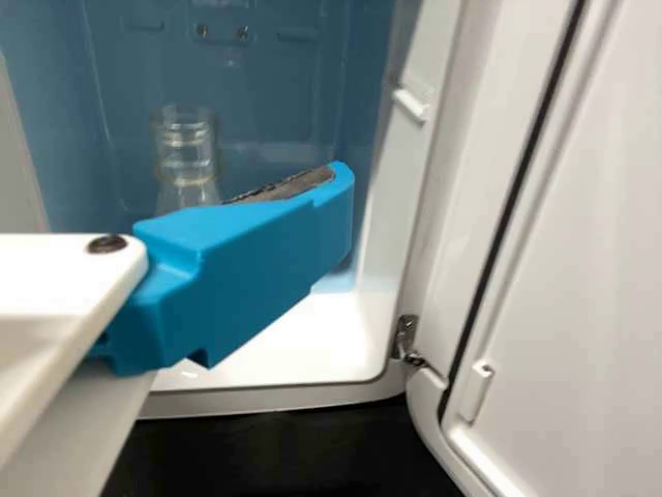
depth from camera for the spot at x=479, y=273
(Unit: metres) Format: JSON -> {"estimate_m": 0.201}
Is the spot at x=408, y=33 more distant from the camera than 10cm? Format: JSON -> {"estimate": true}
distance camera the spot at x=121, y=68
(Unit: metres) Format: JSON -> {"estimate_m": 0.341}
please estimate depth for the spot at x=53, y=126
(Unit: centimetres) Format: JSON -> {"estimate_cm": 28.9}
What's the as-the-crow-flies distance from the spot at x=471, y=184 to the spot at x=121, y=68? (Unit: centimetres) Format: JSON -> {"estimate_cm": 28.2}
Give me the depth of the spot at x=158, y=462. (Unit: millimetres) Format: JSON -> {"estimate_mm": 258}
